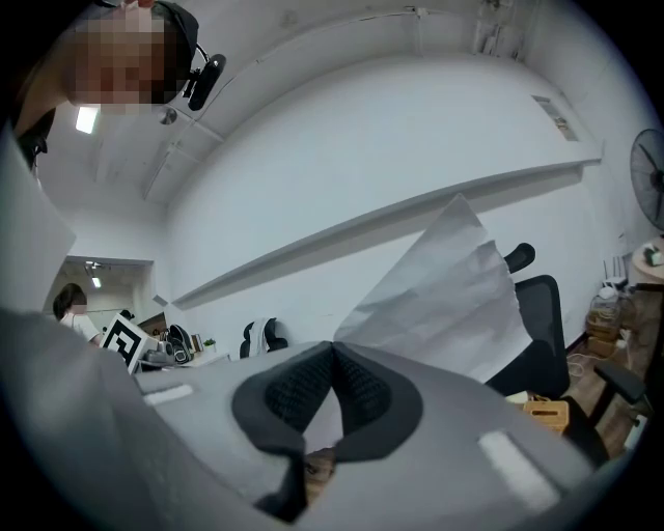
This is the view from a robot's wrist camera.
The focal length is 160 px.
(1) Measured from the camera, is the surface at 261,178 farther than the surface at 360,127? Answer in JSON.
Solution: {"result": true}
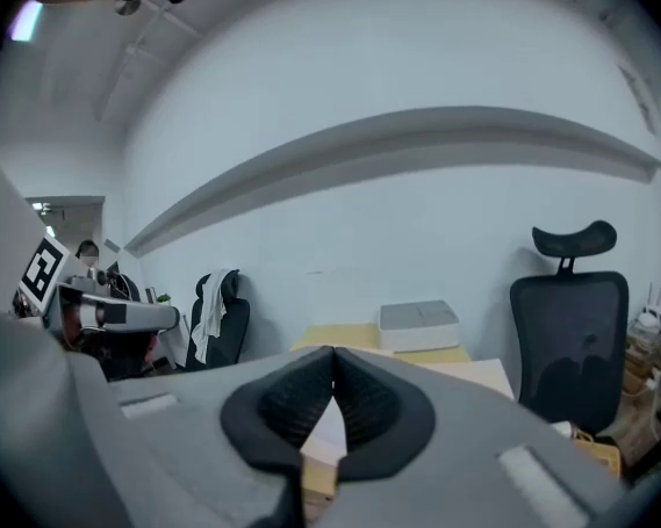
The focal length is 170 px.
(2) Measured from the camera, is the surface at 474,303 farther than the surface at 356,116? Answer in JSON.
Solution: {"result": true}
